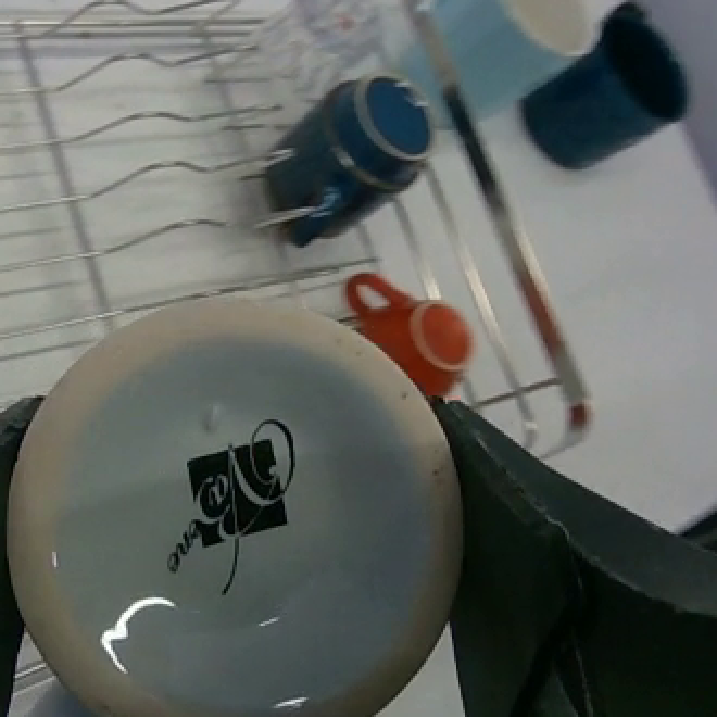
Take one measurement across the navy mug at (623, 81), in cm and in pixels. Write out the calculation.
Real size: about 12.0 cm
Edge pixels: (539, 145), (670, 47)
Size in pixels = sqrt((670 - 539)^2 + (145 - 47)^2) = 164 px
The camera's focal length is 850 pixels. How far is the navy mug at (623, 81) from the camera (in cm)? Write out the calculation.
Distance = focal length * real size / size in pixels = 850 * 12.0 / 164 = 62.2 cm
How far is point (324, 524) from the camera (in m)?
0.126
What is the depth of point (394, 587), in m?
0.123
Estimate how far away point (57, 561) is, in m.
0.119
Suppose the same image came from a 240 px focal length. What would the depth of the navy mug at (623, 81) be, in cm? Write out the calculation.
Distance = focal length * real size / size in pixels = 240 * 12.0 / 164 = 17.6 cm
